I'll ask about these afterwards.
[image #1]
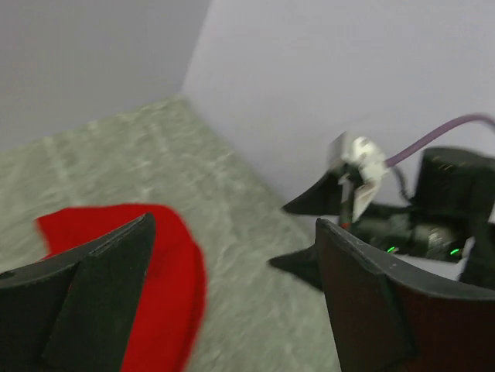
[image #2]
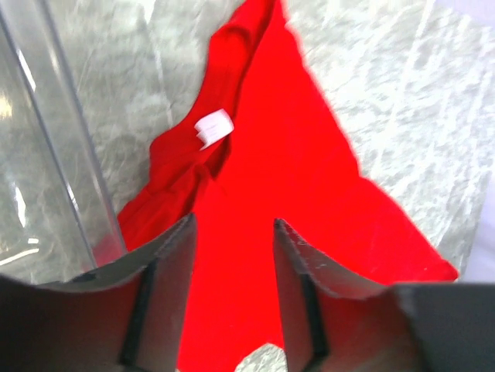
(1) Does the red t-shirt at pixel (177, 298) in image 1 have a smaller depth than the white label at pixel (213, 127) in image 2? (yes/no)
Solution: No.
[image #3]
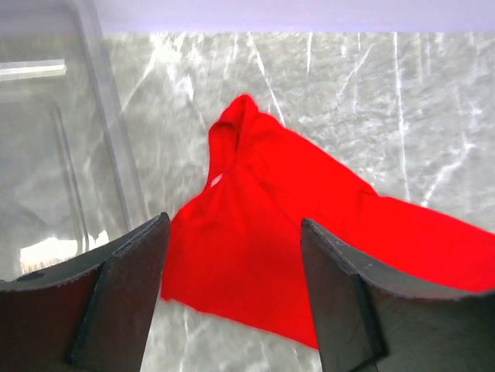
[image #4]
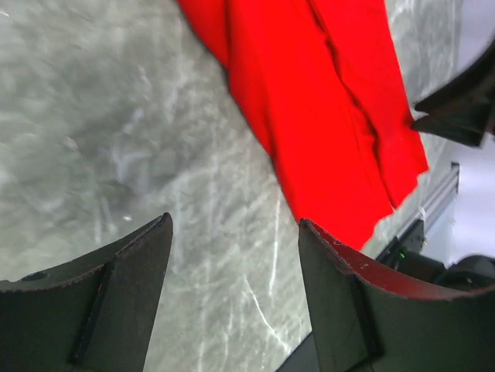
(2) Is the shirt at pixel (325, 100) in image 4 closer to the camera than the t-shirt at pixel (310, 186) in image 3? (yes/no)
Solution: Yes.
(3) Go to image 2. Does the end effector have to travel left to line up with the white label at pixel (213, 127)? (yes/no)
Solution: Yes.
